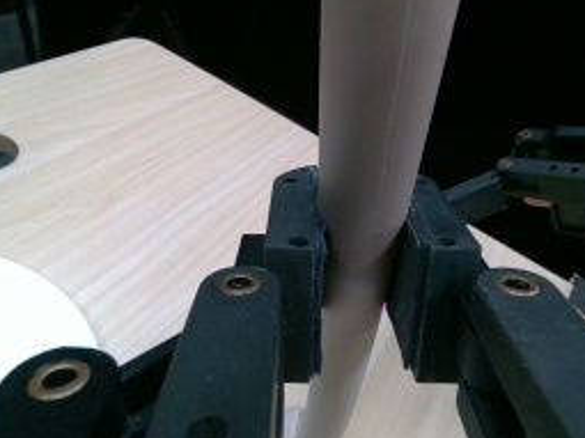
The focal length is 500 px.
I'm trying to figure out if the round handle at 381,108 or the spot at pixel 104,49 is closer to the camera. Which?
The closer one is the round handle at 381,108.
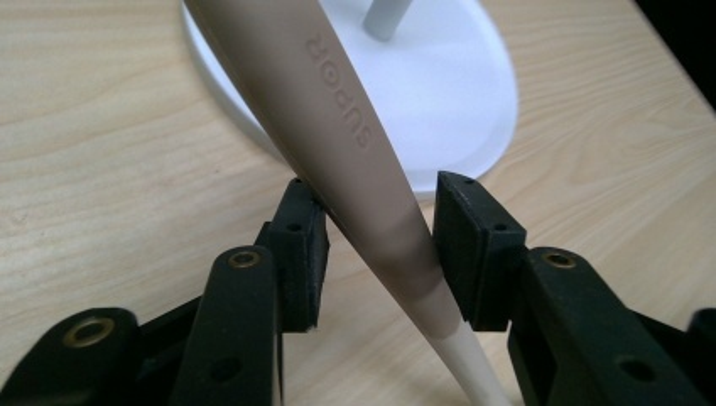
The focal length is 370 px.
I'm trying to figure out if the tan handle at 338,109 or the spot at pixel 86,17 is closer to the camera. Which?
The closer one is the tan handle at 338,109.
